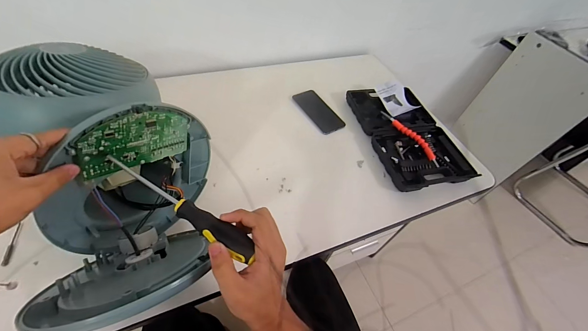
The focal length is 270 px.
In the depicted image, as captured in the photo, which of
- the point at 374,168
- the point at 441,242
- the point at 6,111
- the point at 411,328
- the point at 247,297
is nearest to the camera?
the point at 247,297

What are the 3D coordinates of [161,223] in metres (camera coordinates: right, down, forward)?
(-0.241, 0.106, 0.492)

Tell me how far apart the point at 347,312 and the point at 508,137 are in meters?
1.06

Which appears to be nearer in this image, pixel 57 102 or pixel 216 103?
pixel 57 102

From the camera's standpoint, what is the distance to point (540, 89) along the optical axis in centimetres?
108.4

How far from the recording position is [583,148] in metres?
1.21

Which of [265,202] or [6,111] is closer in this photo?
[6,111]

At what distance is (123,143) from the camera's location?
13.89 inches

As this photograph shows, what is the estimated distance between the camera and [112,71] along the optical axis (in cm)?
42.2

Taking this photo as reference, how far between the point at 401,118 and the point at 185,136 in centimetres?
56.6

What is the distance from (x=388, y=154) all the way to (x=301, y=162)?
0.707 ft

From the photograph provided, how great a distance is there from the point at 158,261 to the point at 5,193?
180mm

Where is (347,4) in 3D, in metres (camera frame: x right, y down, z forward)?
(0.178, -0.531, 0.889)

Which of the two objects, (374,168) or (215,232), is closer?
(215,232)

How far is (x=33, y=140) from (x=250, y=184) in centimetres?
35.2

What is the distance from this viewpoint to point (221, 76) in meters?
0.82

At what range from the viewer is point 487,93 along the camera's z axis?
1255 millimetres

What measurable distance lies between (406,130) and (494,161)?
2.904ft

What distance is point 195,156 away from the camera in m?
0.48

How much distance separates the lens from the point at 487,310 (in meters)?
1.08

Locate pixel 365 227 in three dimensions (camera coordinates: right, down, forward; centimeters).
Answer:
(14.4, 12.4, 54.2)

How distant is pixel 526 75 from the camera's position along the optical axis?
111.9cm

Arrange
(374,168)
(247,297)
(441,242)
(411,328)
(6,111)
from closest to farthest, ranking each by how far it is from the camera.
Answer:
(247,297) → (6,111) → (374,168) → (411,328) → (441,242)
